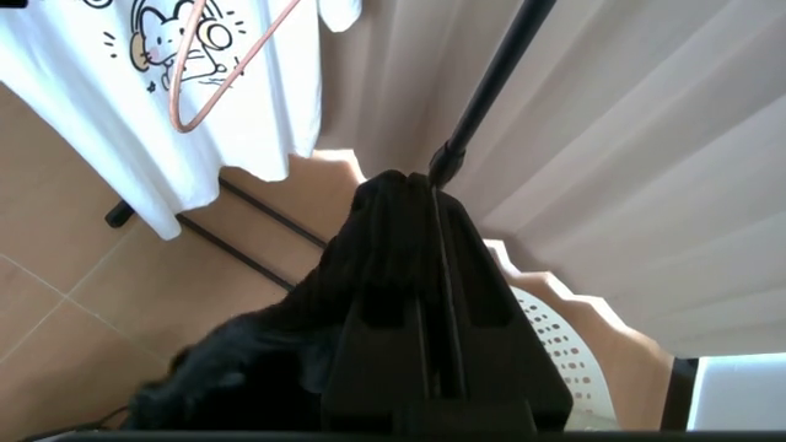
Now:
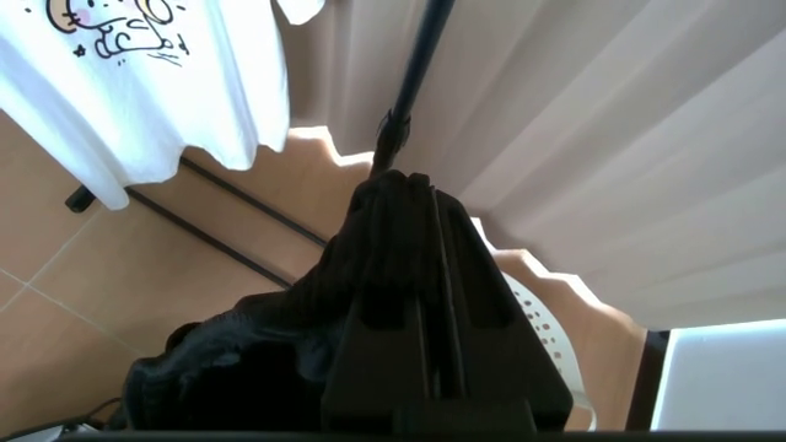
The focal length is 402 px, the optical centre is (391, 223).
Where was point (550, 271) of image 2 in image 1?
[575, 294]
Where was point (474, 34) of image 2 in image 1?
hidden
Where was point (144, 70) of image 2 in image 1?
[195, 98]
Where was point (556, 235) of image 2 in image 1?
[582, 258]
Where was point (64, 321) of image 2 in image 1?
[100, 333]
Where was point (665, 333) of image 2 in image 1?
[693, 360]
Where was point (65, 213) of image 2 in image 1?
[104, 228]
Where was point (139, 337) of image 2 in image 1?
[170, 350]
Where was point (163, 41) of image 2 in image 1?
[217, 66]
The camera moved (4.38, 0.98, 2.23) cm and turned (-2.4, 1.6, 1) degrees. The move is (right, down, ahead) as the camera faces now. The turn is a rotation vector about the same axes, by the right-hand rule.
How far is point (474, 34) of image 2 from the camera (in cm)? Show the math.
Same point in image 1: hidden, so can't triangulate
Depth by eye: about 75.6 cm
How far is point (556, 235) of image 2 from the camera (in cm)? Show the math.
Same point in image 1: (582, 258)
Lens distortion: small
Without the rotation = (582, 258) rotated by (2.4, -1.6, -1) degrees = (568, 238)
Parallax in x = 568 - 556 = 12 px
Pixels from centre = 568 - 391 = 177 px
Depth = (focal length * move right - pixels from centre * move ahead) / parallax = (402 * 4.38 - 177 * 2.23) / 12 = (1760.76 - 394.71) / 12 = 1366.05 / 12 = 113.8 cm
